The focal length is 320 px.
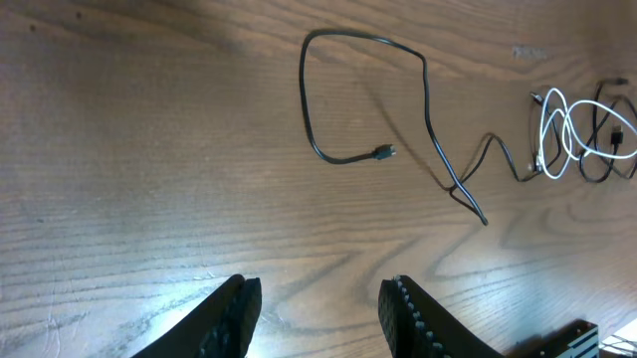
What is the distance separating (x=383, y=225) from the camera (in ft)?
1.090

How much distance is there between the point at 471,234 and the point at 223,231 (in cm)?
30.1

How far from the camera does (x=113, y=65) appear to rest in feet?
0.711

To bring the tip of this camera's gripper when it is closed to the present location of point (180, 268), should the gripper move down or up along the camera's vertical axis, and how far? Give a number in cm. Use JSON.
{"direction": "down", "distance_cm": 3.3}

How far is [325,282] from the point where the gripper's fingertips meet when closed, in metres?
0.215

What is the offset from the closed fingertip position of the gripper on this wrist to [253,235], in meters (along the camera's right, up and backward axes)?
(-0.055, -0.012, -0.171)

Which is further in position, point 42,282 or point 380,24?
point 380,24

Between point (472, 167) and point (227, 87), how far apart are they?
0.301 metres

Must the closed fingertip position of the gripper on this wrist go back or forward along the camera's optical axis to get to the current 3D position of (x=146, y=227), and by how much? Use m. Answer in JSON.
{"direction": "forward", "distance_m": 0.134}

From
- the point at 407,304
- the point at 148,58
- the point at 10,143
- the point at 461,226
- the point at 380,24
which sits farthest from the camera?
the point at 461,226

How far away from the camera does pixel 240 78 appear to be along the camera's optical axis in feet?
0.845

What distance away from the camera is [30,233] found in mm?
198

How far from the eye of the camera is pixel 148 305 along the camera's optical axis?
23.1cm

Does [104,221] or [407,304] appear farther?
[104,221]

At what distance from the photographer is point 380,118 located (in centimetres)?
32.6

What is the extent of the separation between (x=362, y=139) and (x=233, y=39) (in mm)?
145

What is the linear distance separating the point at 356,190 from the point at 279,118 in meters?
0.102

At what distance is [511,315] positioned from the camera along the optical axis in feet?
1.464

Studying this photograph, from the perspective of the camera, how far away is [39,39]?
7.79 inches

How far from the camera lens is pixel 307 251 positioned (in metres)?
0.290

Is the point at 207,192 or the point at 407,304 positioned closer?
the point at 407,304

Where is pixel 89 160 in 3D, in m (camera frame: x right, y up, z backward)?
(-0.153, 0.013, -0.212)

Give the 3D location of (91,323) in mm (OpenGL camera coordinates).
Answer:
(-154, -97, -214)

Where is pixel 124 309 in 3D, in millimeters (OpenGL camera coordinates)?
(-137, -91, -224)

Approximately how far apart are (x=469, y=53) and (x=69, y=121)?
0.403 metres

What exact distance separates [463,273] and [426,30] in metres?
0.288

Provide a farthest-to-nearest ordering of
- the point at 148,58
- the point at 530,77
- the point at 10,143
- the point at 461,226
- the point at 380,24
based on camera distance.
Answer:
the point at 530,77 > the point at 461,226 > the point at 380,24 > the point at 148,58 > the point at 10,143
